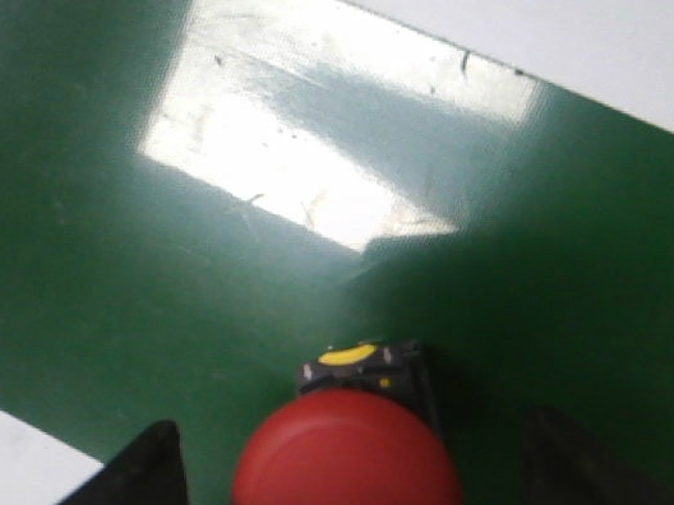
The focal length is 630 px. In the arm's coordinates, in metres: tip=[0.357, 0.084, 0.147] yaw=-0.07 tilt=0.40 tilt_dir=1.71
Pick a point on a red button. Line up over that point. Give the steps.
Red button: at (346, 500)
Going straight down, the gripper lands at: (362, 463)
Offset right in the picture ≈ -0.002 m
Offset up in the picture ≈ -0.003 m
Picture right, in the arm's axes = (cos(yaw), sin(yaw)) = (cos(-0.07), sin(-0.07)) = (0.998, -0.070)
Picture up, in the arm's axes = (-sin(yaw), cos(yaw)) = (0.070, 0.998)
Move = offset right × picture right + offset up × picture up = -0.002 × (0.998, -0.070) + (-0.003) × (0.070, 0.998) = (-0.002, -0.003) m
New position = tip + move = (0.357, 0.084) + (-0.002, -0.003) = (0.355, 0.081) m
Distance to move = √((-0.002)² + (-0.003)²) = 0.004 m
Lined up to begin with (within 0.02 m)? 0.004 < 0.02, so yes
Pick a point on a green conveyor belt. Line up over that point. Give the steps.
Green conveyor belt: at (134, 254)
Going straight down, the gripper lands at: (362, 463)
Offset right in the picture ≈ -0.070 m
Offset up in the picture ≈ 0.047 m
Picture right, in the arm's axes = (cos(yaw), sin(yaw)) = (cos(-0.07), sin(-0.07)) = (0.998, -0.070)
Picture up, in the arm's axes = (-sin(yaw), cos(yaw)) = (0.070, 0.998)
Move = offset right × picture right + offset up × picture up = -0.070 × (0.998, -0.070) + 0.047 × (0.070, 0.998) = (-0.067, 0.052) m
New position = tip + move = (0.357, 0.084) + (-0.067, 0.052) = (0.290, 0.136) m
Distance to move = √((-0.067)² + 0.052²) = 0.085 m
Lined up to begin with (within 0.02 m)? 0.085 ≥ 0.02, so no
